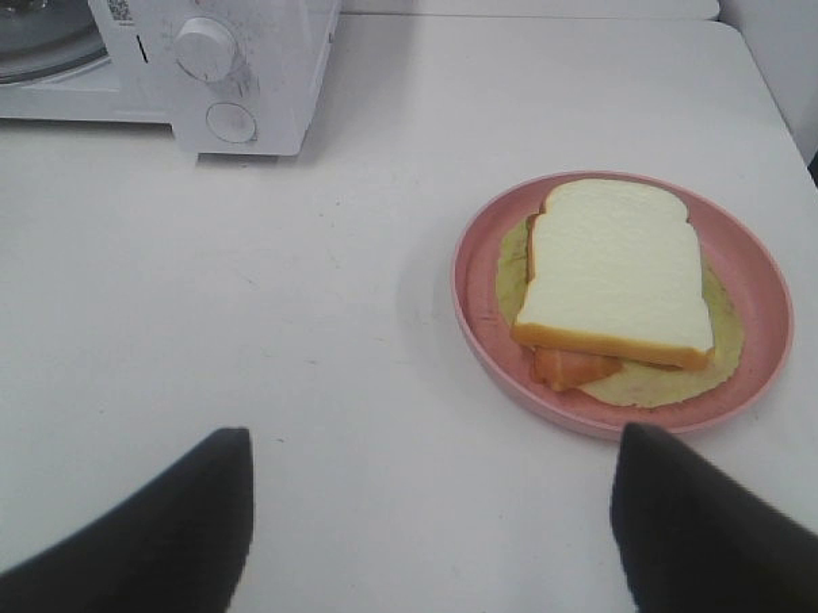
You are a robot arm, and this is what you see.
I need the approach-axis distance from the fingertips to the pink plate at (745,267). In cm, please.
31.7 cm.
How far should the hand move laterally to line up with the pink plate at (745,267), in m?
0.210 m right.
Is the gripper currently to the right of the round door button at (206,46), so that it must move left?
Yes.
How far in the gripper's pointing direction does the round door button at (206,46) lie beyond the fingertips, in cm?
36.5 cm.
